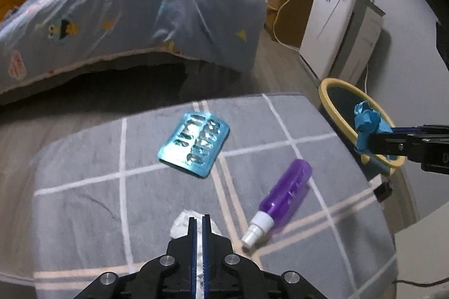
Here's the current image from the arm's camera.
[request] Quick one: is the teal blister pack at (x=194, y=144) under 3.4 cm wide? True or false?
[reply] false
[request] Find the distance between the white tissue at (x=180, y=223) and the camera. Report lengths in cm. Just the number.
[reply] 20.2
[request] So which is further, the teal blister pack at (x=194, y=144) or the purple spray bottle at (x=284, y=197)?
[reply] teal blister pack
